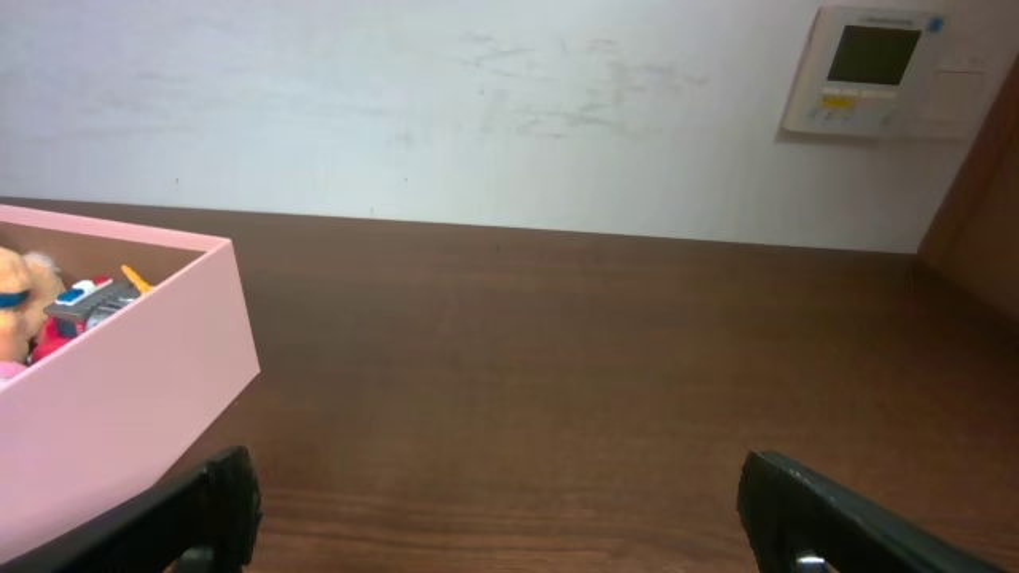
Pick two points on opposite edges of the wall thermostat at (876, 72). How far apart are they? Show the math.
Actual size ≈ 13.9 cm
Edge pixels: (801, 67), (931, 77)
Size in the image = √((931 - 801)² + (77 - 67)²) = 130 px
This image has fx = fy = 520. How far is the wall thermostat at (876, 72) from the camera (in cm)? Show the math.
Depth = focal length · actual size / size in the image = 520 · 13.9 / 130 = 55.6 cm
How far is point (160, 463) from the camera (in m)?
0.283
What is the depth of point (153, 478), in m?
0.279
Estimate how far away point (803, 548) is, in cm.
7.9
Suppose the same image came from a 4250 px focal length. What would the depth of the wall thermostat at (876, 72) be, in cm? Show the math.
Depth = focal length · actual size / size in the image = 4250 · 13.9 / 130 = 454.4 cm
